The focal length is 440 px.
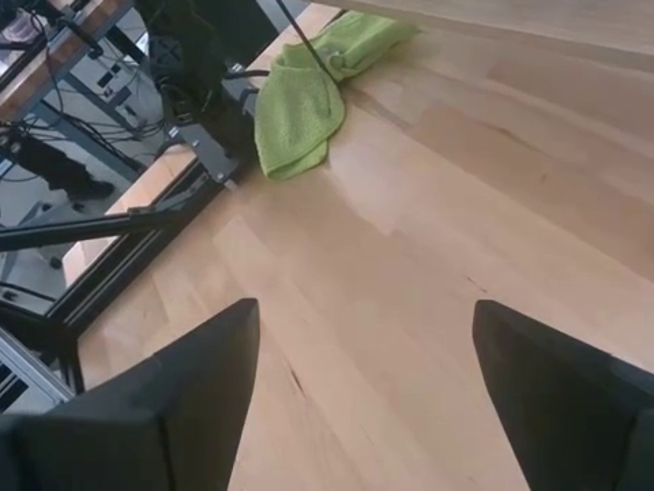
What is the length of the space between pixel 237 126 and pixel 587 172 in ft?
1.269

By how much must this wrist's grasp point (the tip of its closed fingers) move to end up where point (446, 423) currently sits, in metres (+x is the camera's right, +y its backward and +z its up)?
(0.071, -0.198, -0.106)

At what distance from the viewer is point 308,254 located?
0.450 m

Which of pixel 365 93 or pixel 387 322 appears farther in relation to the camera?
pixel 365 93

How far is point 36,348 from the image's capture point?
556mm

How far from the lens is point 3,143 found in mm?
1537

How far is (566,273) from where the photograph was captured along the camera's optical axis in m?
0.313

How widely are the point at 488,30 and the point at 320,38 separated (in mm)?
332

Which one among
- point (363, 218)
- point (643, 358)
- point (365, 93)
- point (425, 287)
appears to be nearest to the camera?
point (643, 358)

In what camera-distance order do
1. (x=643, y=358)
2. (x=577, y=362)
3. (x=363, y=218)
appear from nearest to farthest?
(x=577, y=362)
(x=643, y=358)
(x=363, y=218)

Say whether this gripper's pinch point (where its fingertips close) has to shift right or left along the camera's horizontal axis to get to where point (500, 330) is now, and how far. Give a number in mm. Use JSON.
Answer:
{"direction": "right", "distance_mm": 24}

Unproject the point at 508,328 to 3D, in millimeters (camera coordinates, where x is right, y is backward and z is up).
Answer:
(37, -89, -17)

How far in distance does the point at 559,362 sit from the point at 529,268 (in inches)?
11.00

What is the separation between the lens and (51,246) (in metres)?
0.506

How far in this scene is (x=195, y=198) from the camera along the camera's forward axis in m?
0.570

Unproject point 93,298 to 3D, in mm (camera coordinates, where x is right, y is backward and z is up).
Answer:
(-303, -577, -68)

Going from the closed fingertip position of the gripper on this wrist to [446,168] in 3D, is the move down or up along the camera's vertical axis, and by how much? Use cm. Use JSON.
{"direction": "up", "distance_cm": 9.0}

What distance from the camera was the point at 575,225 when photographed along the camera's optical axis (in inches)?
12.82

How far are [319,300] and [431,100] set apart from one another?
242 millimetres

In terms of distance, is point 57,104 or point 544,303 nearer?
point 544,303

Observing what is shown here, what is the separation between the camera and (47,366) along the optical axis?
1.804 feet

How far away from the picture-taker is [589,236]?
0.317 metres

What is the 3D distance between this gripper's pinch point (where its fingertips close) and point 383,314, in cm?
27.0

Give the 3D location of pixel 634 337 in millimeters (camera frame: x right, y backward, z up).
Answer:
(194, -273, -58)

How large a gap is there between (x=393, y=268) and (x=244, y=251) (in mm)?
189

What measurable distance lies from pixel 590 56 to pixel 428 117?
23.7cm

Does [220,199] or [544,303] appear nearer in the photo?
[544,303]
